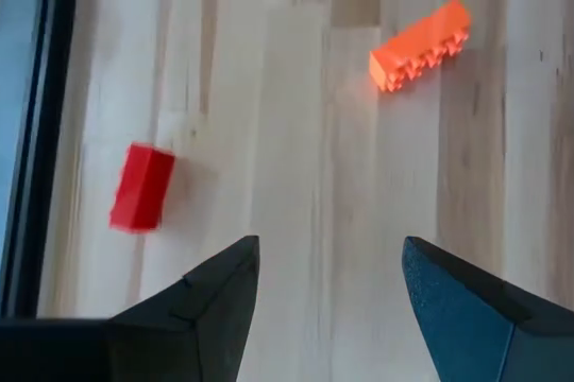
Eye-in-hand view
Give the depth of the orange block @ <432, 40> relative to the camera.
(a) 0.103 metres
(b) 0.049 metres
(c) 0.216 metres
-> c
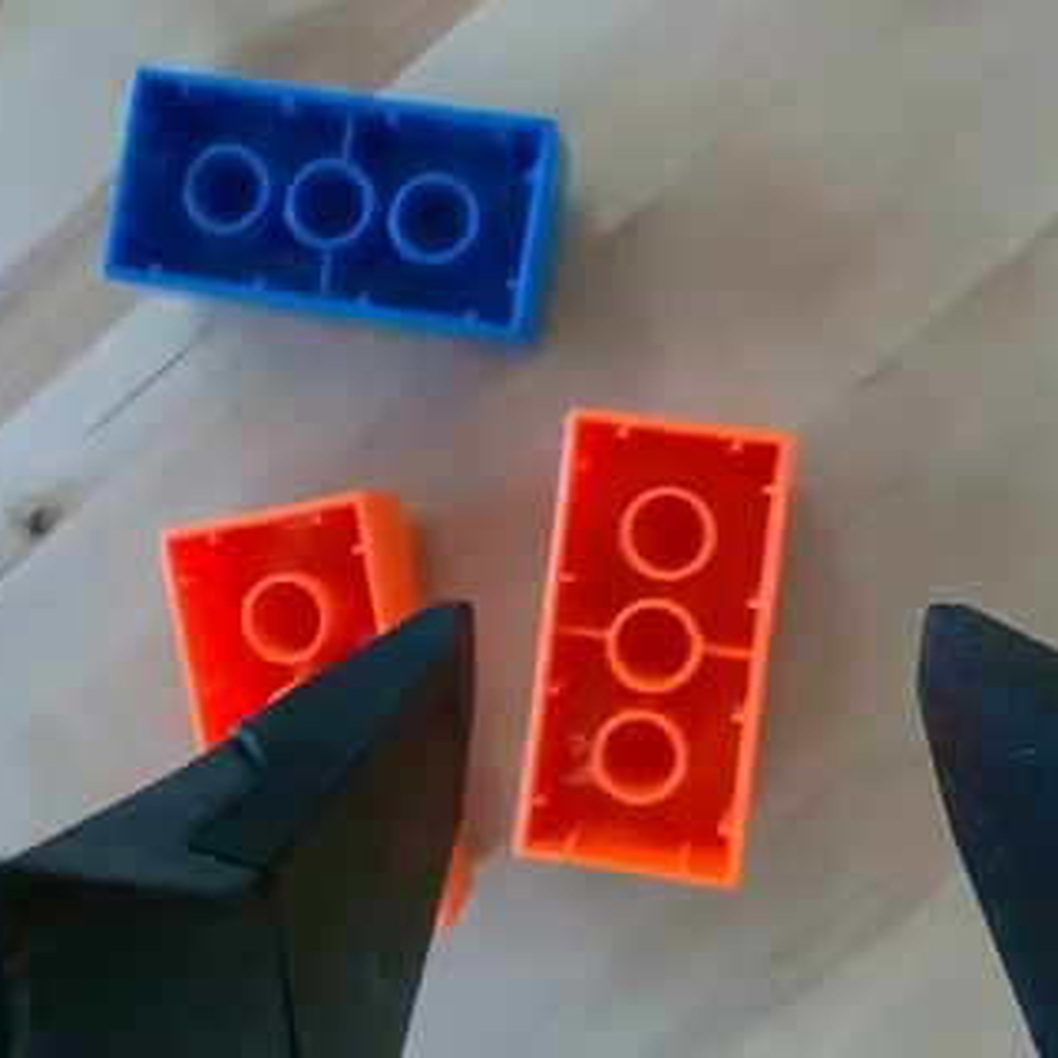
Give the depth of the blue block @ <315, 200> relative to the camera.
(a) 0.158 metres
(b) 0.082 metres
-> a
